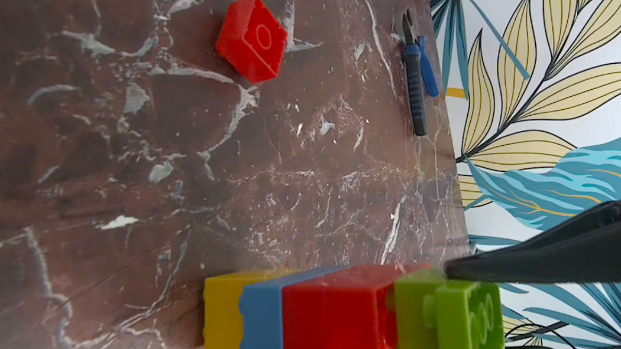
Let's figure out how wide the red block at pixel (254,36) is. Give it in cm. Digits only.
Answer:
3.7
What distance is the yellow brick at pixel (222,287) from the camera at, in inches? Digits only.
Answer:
7.2
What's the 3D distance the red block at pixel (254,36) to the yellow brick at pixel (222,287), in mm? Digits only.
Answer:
122
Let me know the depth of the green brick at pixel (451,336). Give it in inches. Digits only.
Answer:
4.7
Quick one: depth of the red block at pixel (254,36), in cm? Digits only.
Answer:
21.8
